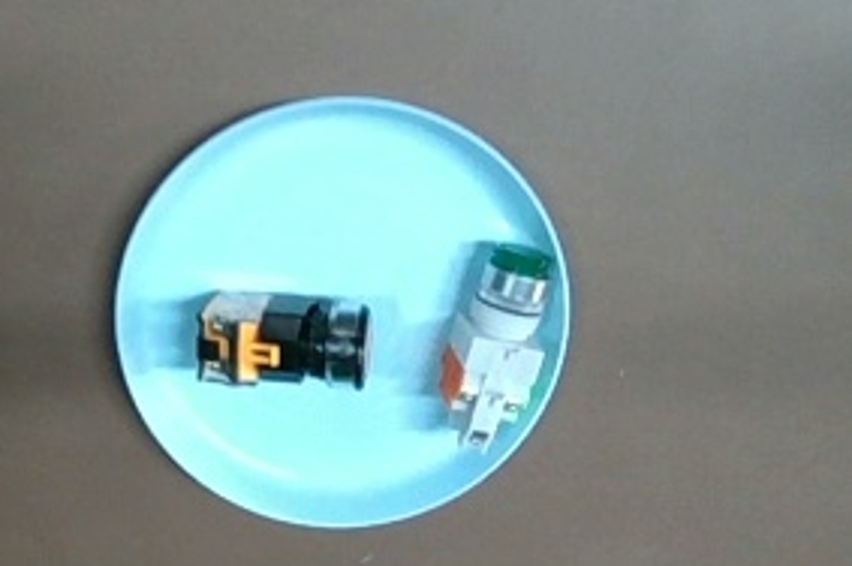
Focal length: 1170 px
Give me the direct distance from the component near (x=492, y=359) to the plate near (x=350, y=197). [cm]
~8.6 cm
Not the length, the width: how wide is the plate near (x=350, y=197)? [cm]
~18.4 cm
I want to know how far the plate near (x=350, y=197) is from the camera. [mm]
~473 mm
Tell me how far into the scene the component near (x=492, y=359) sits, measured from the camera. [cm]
~46.0 cm
